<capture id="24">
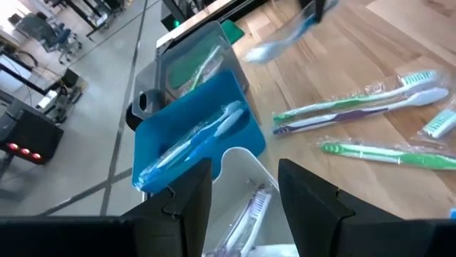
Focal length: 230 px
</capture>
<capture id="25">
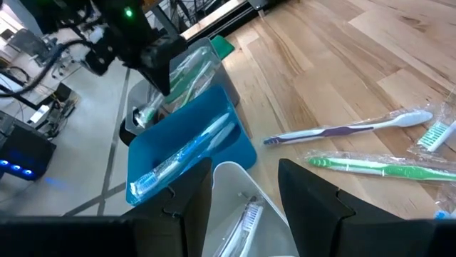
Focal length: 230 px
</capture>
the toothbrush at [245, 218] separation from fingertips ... 16 centimetres
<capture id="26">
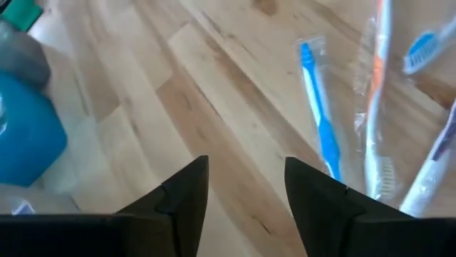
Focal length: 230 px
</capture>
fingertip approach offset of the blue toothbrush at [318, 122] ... 8 centimetres
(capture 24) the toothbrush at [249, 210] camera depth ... 25 centimetres
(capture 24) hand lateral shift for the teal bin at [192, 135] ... left by 6 centimetres
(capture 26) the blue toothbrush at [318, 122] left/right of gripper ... right
